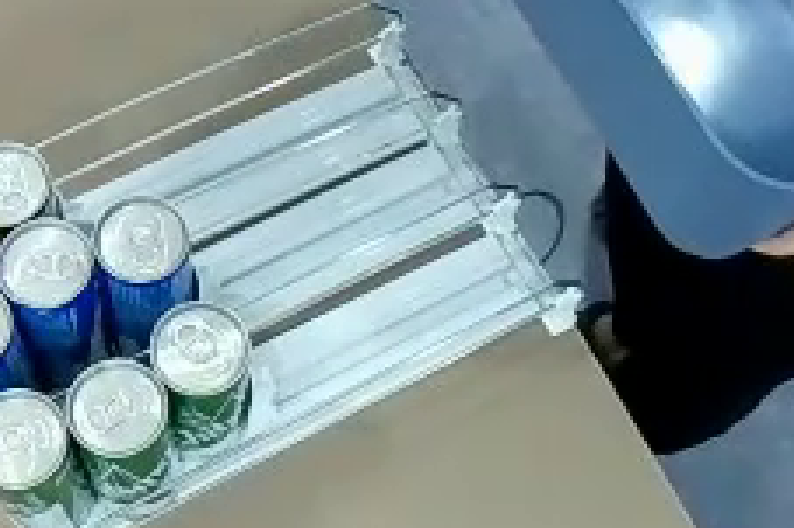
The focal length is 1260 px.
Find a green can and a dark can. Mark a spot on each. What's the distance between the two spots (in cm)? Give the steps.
Green can: pixel (113, 410), depth: about 61.6 cm
Dark can: pixel (145, 264), depth: about 64.7 cm
Gap in the image plane: about 7.6 cm
Depth gap = 64.7 - 61.6 = 3.1 cm
Distance = sqrt(gap in the image plane^2 + depth gap^2) = sqrt(7.6^2 + 3.1^2) = 8.2 cm
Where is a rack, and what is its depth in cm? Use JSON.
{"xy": [355, 239], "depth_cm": 82.4}
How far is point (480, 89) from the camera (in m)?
1.955
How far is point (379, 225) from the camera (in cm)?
82.9
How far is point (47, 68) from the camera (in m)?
0.834
